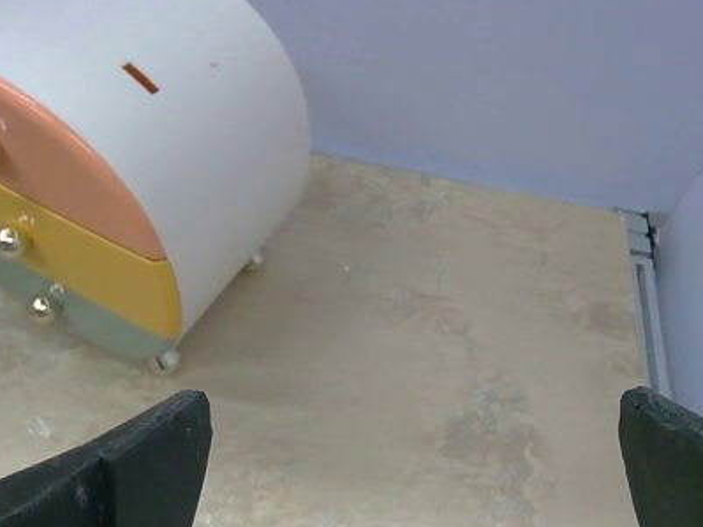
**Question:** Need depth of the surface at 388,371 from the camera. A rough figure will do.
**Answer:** That's 59 cm.

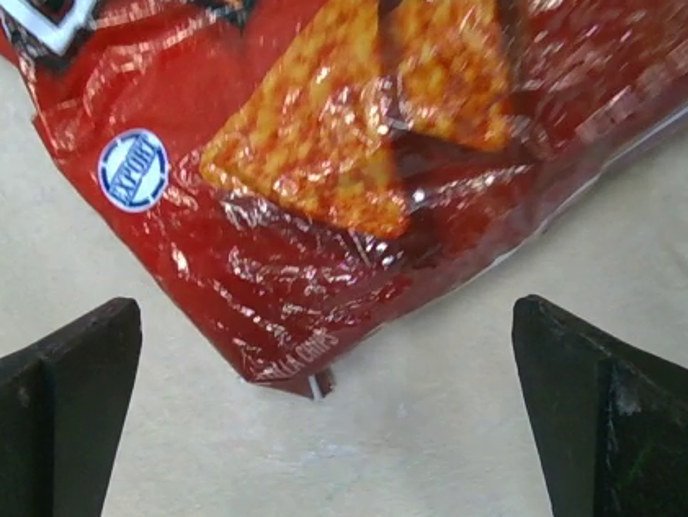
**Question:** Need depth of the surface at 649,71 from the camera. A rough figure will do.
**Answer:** That's 15 cm.

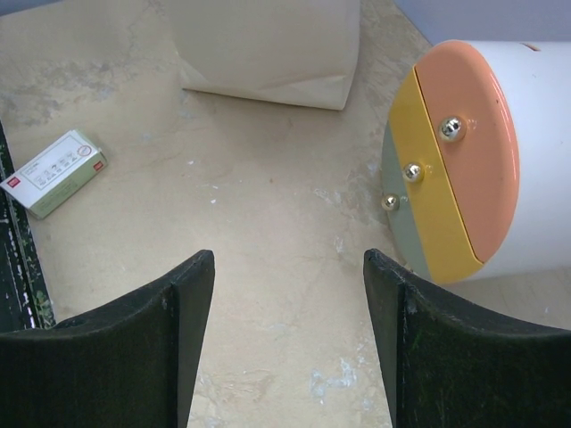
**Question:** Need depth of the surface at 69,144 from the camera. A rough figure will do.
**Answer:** That's 47 cm.

